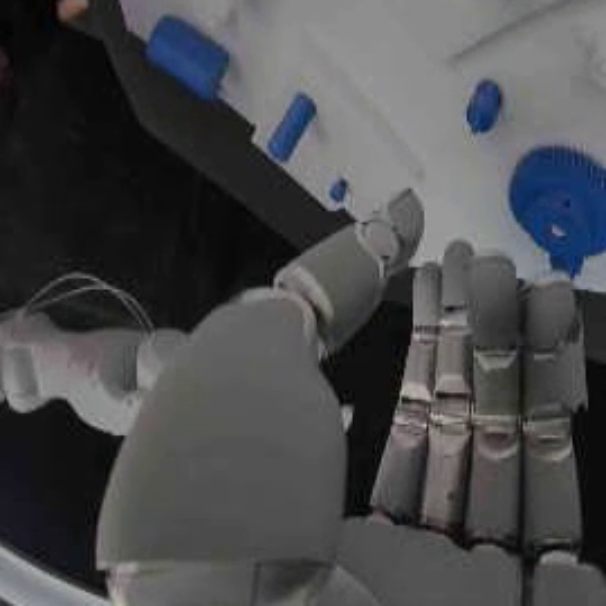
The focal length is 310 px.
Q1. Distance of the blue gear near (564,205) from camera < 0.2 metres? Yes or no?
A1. yes

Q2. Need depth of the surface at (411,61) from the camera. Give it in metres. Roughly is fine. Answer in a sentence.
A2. In this image, the depth of the surface at (411,61) is roughly 0.13 metres.

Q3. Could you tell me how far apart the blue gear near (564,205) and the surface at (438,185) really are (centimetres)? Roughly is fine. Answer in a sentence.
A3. From the blue gear near (564,205) to the surface at (438,185) it is 10 centimetres.

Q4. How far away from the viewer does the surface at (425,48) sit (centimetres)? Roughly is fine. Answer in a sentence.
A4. Seen from the camera, the surface at (425,48) lies at a depth of 11 centimetres.

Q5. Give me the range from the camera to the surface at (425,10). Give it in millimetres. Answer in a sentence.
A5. Measured from the camera, the surface at (425,10) is 97 millimetres away.

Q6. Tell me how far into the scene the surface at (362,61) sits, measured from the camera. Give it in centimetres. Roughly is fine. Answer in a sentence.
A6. The surface at (362,61) sits 15 centimetres from the camera.

